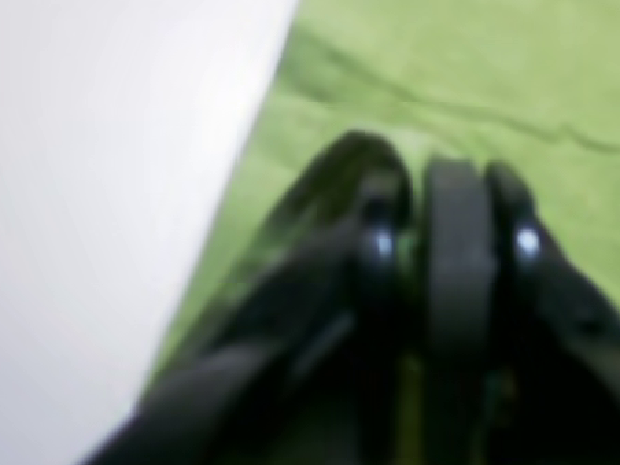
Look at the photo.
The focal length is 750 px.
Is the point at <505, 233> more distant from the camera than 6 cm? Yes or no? Yes.
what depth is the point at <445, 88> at 8.6 in.
